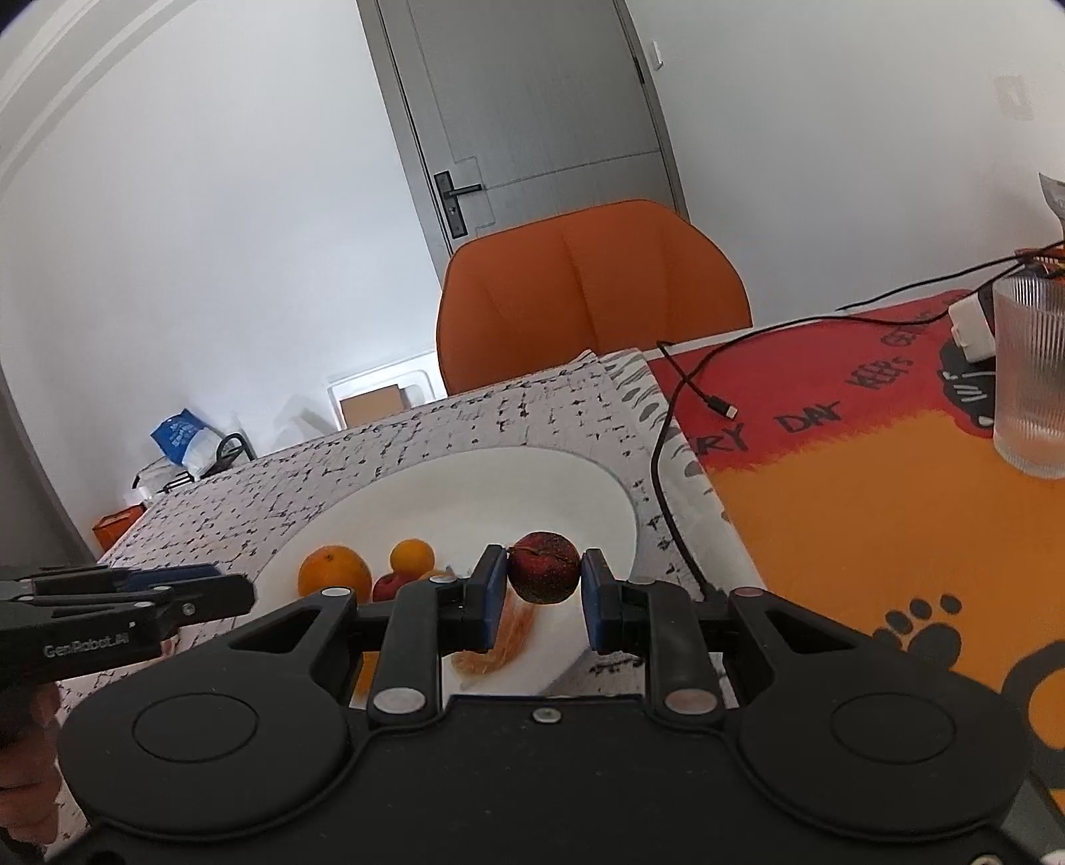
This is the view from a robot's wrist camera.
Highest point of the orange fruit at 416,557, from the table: 28 millimeters
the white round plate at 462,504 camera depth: 286 millimeters
